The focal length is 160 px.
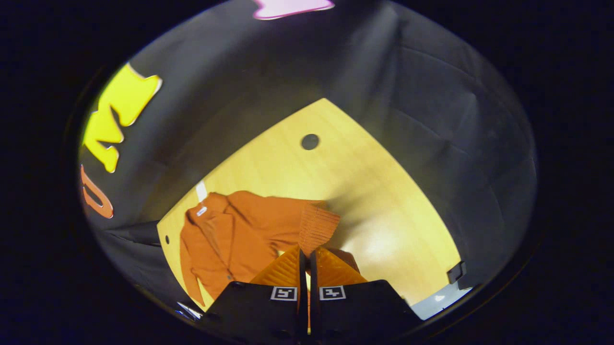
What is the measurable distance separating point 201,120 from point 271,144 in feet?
0.773

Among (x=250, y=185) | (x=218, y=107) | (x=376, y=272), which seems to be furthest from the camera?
(x=250, y=185)

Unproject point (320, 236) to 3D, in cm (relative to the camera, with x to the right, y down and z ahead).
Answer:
(1.2, 6.6, 13.8)

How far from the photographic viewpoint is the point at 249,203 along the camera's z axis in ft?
1.284

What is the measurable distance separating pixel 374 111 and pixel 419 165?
0.414 metres

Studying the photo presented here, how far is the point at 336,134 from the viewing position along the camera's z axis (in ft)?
1.357

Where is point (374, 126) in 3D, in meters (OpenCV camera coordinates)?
(0.336, -0.284, 0.694)

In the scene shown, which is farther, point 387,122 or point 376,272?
point 387,122

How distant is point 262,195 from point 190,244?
0.394 meters

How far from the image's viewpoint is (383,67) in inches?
15.03

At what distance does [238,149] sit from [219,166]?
10.3cm

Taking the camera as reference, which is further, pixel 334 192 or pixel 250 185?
pixel 250 185

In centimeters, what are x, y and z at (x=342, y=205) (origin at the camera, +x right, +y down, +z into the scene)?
(7.7, 7.5, 33.2)

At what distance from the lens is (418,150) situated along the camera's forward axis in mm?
618

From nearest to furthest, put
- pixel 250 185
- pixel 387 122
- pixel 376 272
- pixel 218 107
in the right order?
pixel 376 272 < pixel 218 107 < pixel 250 185 < pixel 387 122

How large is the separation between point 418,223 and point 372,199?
12.7 cm

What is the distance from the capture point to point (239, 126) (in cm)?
41.3

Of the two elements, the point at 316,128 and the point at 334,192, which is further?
the point at 316,128

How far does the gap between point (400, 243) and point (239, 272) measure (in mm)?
422

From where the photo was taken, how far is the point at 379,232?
284 mm

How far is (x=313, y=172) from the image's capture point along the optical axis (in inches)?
15.27

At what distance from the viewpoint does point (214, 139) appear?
1.293 ft

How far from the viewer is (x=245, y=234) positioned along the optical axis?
35.3 centimetres
